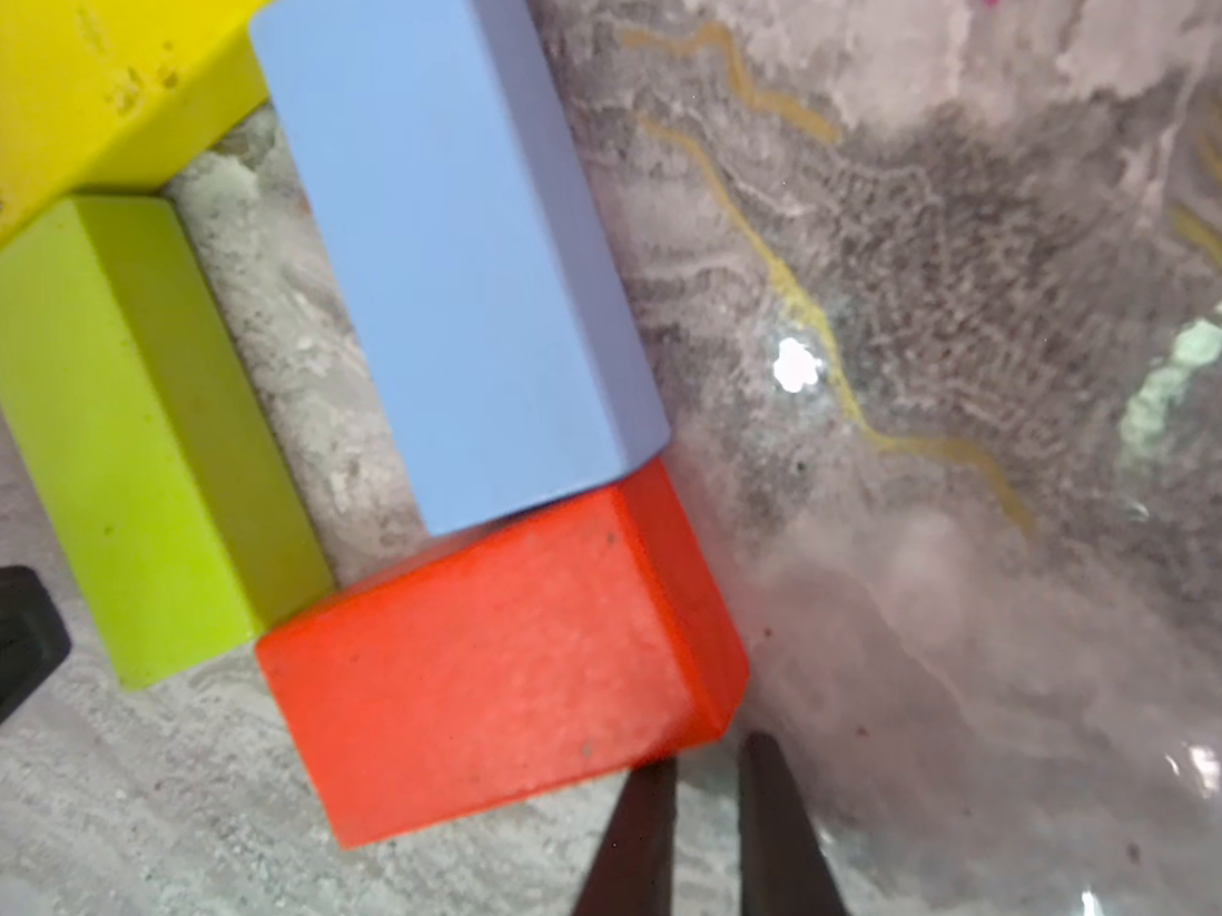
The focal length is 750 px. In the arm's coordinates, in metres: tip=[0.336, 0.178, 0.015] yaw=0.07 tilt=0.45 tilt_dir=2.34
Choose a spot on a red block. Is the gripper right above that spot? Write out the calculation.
Red block: at (532, 662)
Going straight down, the gripper lands at: (714, 760)
Offset right in the picture ~ -0.018 m
Offset up in the picture ~ 0.017 m
Picture right, in the arm's axes = (cos(yaw), sin(yaw)) = (cos(0.07), sin(0.07)) = (0.998, 0.070)
Picture up, in the arm's axes = (-sin(yaw), cos(yaw)) = (-0.070, 0.998)
Move = offset right * picture right + offset up * picture up = -0.018 * (0.998, 0.070) + 0.017 * (-0.070, 0.998) = (-0.019, 0.016) m
Target = tip + move = (0.336, 0.178) + (-0.019, 0.016) = (0.317, 0.194) m
Distance to move = sqrt((-0.019)**2 + 0.016**2) = 0.025 m
Lined up (within 0.02 m)? 0.025 >= 0.02, so no
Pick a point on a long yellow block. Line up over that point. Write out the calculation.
Long yellow block: at (79, 74)
Going straight down, the gripper lands at: (714, 760)
Offset right in the picture ~ -0.080 m
Offset up in the picture ~ 0.083 m
Picture right, in the arm's axes = (cos(yaw), sin(yaw)) = (cos(0.07), sin(0.07)) = (0.998, 0.070)
Picture up, in the arm's axes = (-sin(yaw), cos(yaw)) = (-0.070, 0.998)
Move = offset right * picture right + offset up * picture up = -0.080 * (0.998, 0.070) + 0.083 * (-0.070, 0.998) = (-0.086, 0.077) m
Target = tip + move = (0.336, 0.178) + (-0.086, 0.077) = (0.250, 0.255) m
Distance to move = sqrt((-0.086)**2 + 0.077**2) = 0.115 m
Lined up before moving (within 0.02 m)? 0.115 >= 0.02, so no
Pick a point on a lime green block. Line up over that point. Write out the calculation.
Lime green block: at (101, 343)
Going straight down, the gripper lands at: (714, 760)
Offset right in the picture ~ -0.082 m
Offset up in the picture ~ 0.050 m
Picture right, in the arm's axes = (cos(yaw), sin(yaw)) = (cos(0.07), sin(0.07)) = (0.998, 0.070)
Picture up, in the arm's axes = (-sin(yaw), cos(yaw)) = (-0.070, 0.998)
Move = offset right * picture right + offset up * picture up = -0.082 * (0.998, 0.070) + 0.050 * (-0.070, 0.998) = (-0.085, 0.044) m
Target = tip + move = (0.336, 0.178) + (-0.085, 0.044) = (0.251, 0.222) m
Distance to move = sqrt((-0.085)**2 + 0.044**2) = 0.096 m
Lined up before moving (within 0.02 m)? 0.096 >= 0.02, so no
